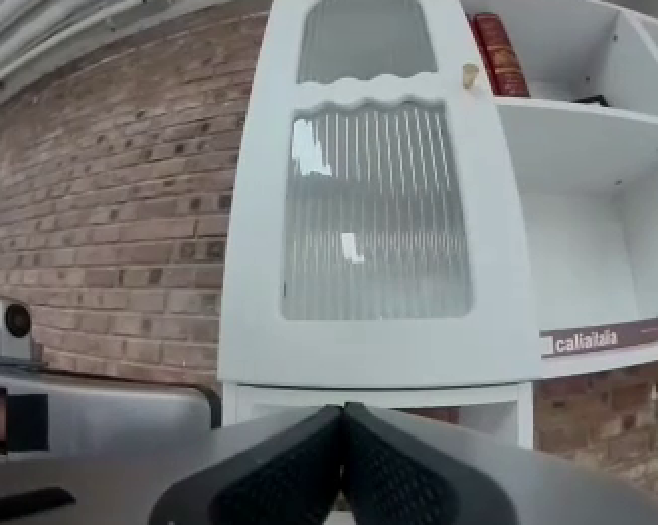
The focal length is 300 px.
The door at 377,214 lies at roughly 29 centimeters from the camera.
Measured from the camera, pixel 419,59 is 33 centimeters away.
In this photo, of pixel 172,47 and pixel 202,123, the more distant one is pixel 172,47.
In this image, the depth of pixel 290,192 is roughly 31 centimeters.
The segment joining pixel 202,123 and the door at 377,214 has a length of 73 centimeters.
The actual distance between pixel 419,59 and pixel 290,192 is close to 24 centimeters.
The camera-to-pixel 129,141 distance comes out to 83 centimeters.
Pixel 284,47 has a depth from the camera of 37 centimeters.
